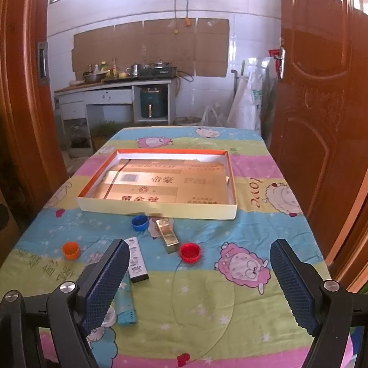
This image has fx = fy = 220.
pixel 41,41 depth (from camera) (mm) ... 323
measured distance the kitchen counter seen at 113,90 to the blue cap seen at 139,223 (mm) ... 1745
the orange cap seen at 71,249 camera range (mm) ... 303
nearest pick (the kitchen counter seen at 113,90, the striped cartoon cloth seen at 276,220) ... striped cartoon cloth
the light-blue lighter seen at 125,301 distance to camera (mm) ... 236
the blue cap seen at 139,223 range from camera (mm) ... 368
